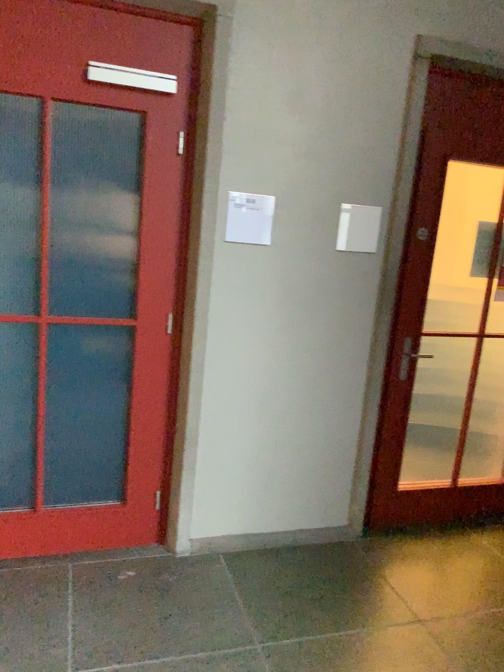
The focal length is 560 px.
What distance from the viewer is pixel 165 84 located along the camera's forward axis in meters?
2.29

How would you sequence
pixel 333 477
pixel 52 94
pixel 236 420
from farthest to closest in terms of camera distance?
pixel 333 477, pixel 236 420, pixel 52 94

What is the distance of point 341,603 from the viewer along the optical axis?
242 centimetres

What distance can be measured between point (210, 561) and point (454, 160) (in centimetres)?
229

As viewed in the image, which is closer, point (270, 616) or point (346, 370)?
point (270, 616)

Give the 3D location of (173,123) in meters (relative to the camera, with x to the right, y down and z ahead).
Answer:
(-0.33, -0.86, 2.35)

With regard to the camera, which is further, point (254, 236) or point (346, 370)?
point (346, 370)

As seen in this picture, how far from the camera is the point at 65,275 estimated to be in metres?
2.36

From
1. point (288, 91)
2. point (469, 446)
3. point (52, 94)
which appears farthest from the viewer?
point (469, 446)

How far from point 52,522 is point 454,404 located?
7.06 ft

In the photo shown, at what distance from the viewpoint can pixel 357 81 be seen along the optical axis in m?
2.47

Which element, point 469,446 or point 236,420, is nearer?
point 236,420

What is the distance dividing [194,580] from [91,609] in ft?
1.50

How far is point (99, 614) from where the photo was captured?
223cm

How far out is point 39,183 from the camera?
2.26 m

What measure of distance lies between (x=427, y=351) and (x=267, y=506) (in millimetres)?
1163

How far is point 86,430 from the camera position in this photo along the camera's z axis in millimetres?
2516

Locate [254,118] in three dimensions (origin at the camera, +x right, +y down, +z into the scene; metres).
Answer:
(0.02, -0.90, 2.38)

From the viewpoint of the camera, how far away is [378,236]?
267cm

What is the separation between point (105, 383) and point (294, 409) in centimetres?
91

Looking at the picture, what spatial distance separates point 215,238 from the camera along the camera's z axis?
2.42 meters

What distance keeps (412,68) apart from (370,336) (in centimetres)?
126

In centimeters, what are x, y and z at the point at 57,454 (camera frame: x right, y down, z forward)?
(-87, 56, 251)
